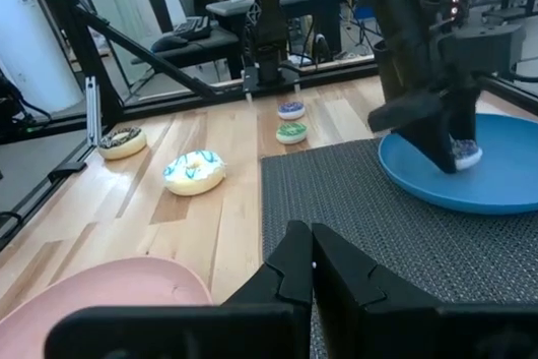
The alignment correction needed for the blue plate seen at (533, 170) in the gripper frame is 26 cm to the right and 6 cm down.
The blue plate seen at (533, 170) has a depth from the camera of 35 cm.
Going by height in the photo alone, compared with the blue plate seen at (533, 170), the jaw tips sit lower.
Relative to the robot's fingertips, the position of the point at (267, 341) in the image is lower.
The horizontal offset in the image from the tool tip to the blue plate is 26 cm to the right.
